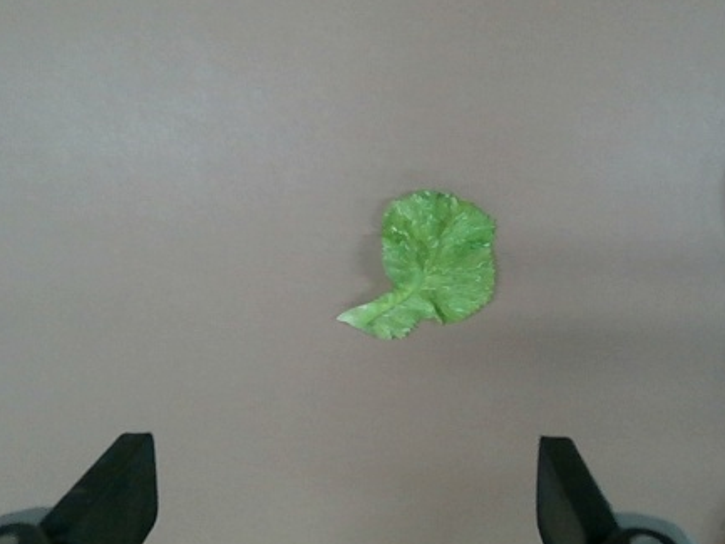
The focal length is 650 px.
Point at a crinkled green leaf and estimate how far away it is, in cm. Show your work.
Pixel: (436, 233)
Opposite edges: (401, 337), (462, 199)
Size in pixels = sqrt((462 - 401)^2 + (337 - 199)^2) = 151 px
Actual size ≈ 14.4 cm
Depth = focal length * actual size / size in pixels = 650 * 14.4 / 151 = 62.0 cm
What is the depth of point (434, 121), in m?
0.620
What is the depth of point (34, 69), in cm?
60.9
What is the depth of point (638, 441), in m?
0.646
